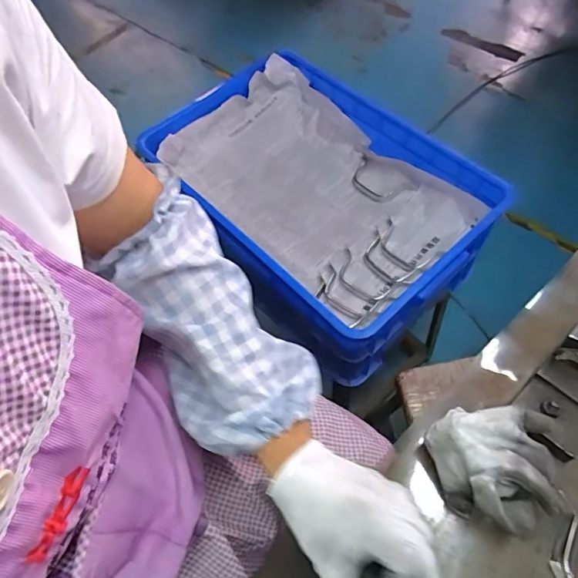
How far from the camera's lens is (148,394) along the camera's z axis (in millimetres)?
415

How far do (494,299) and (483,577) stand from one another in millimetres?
1275

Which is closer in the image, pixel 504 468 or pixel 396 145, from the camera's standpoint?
pixel 504 468

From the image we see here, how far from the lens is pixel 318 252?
80.7cm

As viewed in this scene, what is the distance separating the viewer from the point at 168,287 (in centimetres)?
39.2

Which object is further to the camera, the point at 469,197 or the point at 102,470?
the point at 469,197

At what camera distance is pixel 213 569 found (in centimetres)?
43.0

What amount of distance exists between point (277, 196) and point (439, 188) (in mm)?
287

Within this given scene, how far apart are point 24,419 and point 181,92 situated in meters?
2.132

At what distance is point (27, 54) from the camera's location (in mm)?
233

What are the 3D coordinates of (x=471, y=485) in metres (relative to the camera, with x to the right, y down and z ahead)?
(0.139, 0.149, 0.366)

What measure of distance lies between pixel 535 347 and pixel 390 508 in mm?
240

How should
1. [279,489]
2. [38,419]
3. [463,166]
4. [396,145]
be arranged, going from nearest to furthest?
1. [38,419]
2. [279,489]
3. [463,166]
4. [396,145]

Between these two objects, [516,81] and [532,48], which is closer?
[516,81]

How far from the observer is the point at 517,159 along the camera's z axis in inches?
72.51

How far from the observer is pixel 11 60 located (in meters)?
0.219

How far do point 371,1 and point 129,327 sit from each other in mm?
2394

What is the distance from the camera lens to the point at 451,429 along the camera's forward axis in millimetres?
383

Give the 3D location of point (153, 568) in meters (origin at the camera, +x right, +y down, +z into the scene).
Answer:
(-0.104, 0.215, 0.370)

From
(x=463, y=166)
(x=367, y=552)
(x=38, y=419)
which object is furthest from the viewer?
(x=463, y=166)

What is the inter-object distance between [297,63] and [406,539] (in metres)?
0.818

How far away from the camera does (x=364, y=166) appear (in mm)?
888

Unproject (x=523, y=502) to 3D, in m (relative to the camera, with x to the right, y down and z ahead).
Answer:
(0.173, 0.157, 0.354)
